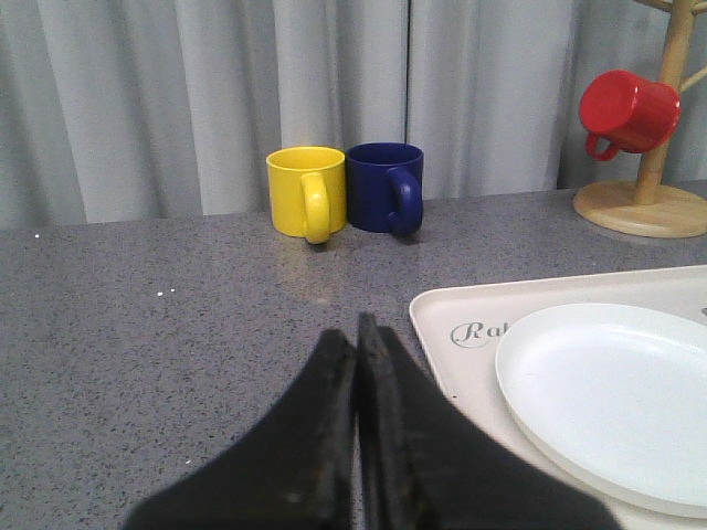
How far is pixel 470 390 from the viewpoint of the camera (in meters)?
0.376

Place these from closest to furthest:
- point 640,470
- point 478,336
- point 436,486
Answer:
point 436,486, point 640,470, point 478,336

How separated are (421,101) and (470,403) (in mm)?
385

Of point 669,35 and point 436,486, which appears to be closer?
point 436,486

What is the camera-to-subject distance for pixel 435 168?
68.5cm

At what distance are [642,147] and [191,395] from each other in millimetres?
489

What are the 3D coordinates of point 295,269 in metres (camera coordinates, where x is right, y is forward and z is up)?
(-0.059, 0.539, -0.029)

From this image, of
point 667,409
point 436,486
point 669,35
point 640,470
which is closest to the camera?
point 436,486

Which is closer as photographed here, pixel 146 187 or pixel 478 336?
pixel 478 336

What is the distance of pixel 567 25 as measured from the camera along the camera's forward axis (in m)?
0.618

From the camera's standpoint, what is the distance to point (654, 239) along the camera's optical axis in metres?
0.580

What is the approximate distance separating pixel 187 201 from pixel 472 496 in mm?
679

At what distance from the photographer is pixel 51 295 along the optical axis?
508mm

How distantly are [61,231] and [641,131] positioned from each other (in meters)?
0.642

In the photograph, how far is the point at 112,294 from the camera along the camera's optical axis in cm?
50.7

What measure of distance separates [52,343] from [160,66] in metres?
0.344

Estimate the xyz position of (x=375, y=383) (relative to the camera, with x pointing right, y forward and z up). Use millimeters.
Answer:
(4, 95, -25)

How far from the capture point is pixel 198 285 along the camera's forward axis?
517 mm

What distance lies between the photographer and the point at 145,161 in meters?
0.656

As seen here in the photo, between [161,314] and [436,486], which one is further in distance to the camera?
[161,314]

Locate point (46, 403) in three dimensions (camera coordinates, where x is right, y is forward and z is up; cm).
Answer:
(-21.1, 37.5, -11.2)

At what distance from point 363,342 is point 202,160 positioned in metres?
0.578

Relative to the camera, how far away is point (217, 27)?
0.591 metres
